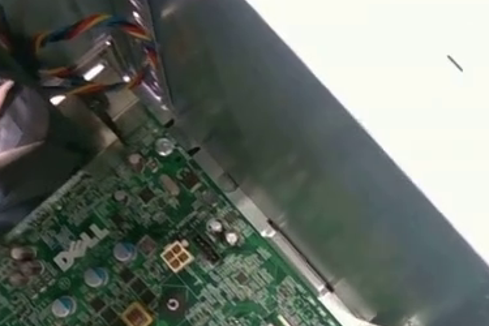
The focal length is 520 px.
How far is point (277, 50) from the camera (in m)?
0.098
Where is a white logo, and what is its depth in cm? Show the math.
Location: (76, 249)
Edge pixels: (58, 265), (101, 228)
Apparent size = √((101 - 58)² + (265 - 228)²) = 57 px
Real size ≈ 2.5 cm
Distance = focal length × real size / apparent size = 520 × 2.5 / 57 = 22.8 cm
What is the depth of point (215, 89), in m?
0.154
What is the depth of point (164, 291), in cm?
23.0
